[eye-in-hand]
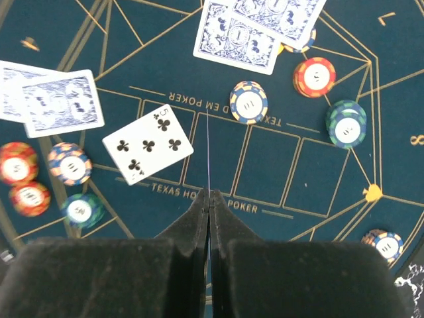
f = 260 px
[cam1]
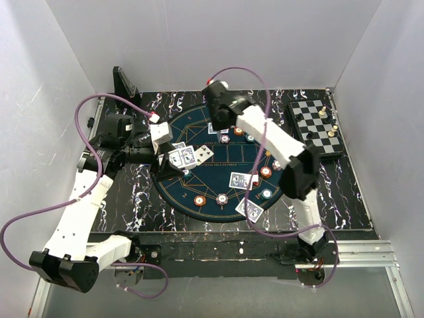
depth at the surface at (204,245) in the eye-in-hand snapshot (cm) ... 7.6
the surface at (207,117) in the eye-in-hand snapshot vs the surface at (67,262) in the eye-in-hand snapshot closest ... surface at (67,262) in the eye-in-hand snapshot
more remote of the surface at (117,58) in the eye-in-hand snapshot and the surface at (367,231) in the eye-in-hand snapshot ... surface at (367,231) in the eye-in-hand snapshot
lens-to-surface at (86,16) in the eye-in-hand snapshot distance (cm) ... 27.4
